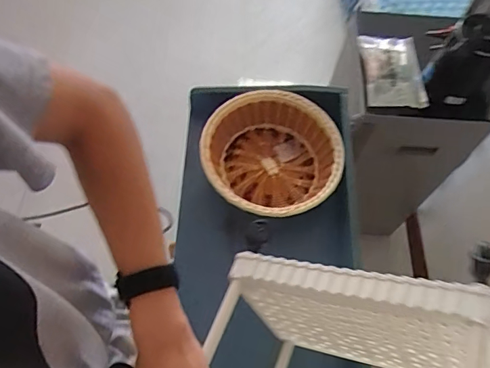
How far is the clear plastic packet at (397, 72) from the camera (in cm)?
105.3
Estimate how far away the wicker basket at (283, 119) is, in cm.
80.2
